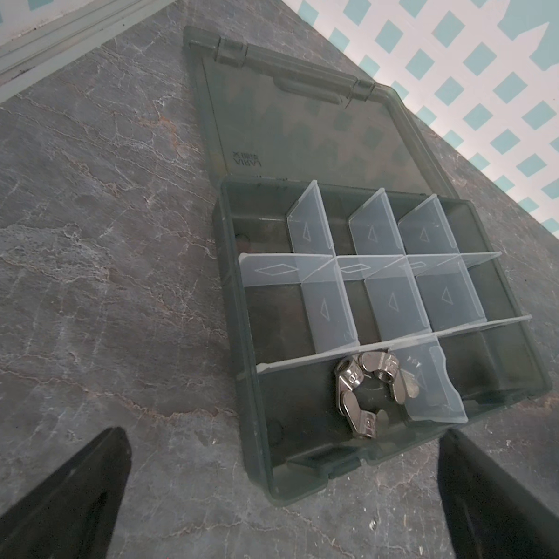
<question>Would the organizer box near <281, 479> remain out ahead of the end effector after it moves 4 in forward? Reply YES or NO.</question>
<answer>NO</answer>
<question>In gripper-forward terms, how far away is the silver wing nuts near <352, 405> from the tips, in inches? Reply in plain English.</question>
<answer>The forward distance from the fingertips along the gripper's pointing direction to the silver wing nuts near <352, 405> is 4.2 in.</answer>
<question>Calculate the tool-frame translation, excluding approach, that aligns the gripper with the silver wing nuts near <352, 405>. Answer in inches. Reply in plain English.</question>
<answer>In gripper coordinates, pointing the fingers straight at the silver wing nuts near <352, 405> calls for a shift of 2.2 in to the right and 4.0 in down.</answer>
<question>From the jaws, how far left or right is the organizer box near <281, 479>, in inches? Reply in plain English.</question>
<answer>Measured left/right from the fingertips, the organizer box near <281, 479> sits 0.1 in to the right.</answer>
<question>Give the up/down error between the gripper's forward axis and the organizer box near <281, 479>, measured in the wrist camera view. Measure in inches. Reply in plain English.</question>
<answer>Relative to where the jaws point in the wrist view, the organizer box near <281, 479> is 3.9 in down.</answer>
